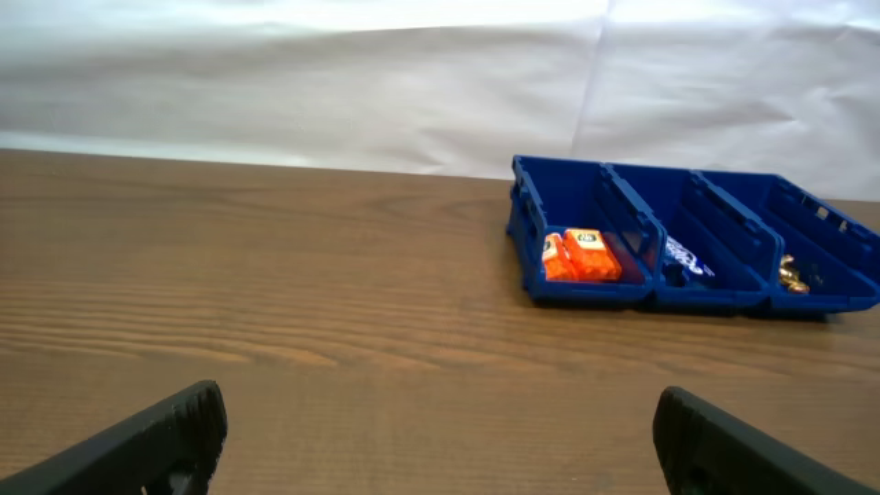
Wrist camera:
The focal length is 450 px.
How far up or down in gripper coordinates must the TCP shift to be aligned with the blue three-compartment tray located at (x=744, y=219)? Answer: 76 millimeters down
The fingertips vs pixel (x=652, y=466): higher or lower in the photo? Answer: higher
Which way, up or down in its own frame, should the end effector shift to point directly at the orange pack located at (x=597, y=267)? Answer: down
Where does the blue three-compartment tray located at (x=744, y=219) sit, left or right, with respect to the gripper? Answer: right
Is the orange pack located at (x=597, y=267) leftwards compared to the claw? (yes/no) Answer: no
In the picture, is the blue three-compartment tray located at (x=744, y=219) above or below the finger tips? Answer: above
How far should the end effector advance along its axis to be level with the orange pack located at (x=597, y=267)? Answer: 275 millimeters
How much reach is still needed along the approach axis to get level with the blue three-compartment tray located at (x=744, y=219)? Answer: 305 millimeters
